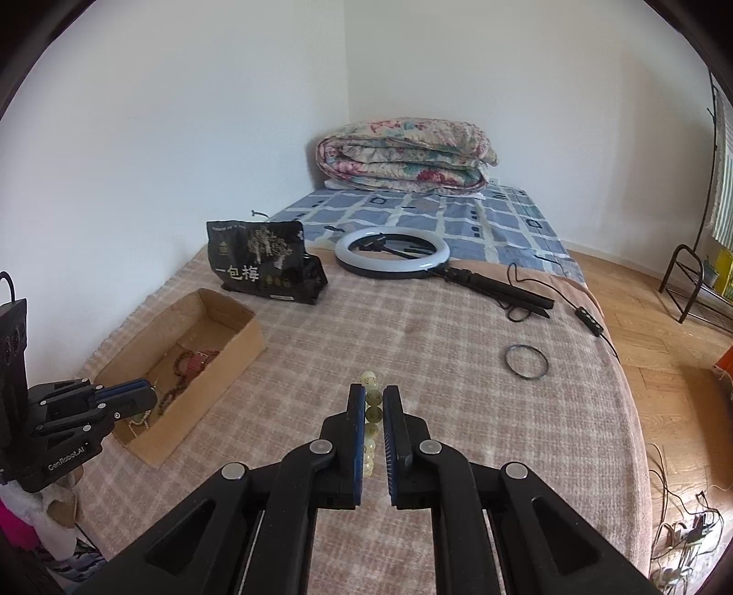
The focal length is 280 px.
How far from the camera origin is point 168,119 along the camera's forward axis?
1.397ft

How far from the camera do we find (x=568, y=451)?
0.795 ft

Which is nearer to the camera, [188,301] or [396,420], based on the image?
[396,420]

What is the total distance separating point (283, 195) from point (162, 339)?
0.806 metres

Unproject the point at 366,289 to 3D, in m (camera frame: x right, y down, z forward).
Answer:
(-0.003, -0.053, 0.511)

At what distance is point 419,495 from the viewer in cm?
6.5

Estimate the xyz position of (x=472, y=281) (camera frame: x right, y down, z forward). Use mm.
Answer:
(192, -68, 493)

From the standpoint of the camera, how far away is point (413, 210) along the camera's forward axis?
35.83 inches

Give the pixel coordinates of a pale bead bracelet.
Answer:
[372,412]

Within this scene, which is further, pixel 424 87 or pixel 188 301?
pixel 424 87

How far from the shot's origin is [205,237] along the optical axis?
2.250 feet

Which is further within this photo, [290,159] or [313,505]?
[290,159]

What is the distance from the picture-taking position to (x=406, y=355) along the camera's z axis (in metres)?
0.382

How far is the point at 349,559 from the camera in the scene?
0.186 m

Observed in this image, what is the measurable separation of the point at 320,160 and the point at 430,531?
4.112 feet

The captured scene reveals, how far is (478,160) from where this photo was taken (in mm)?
915

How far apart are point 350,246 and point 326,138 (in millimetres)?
688

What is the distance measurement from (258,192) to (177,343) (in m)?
0.664
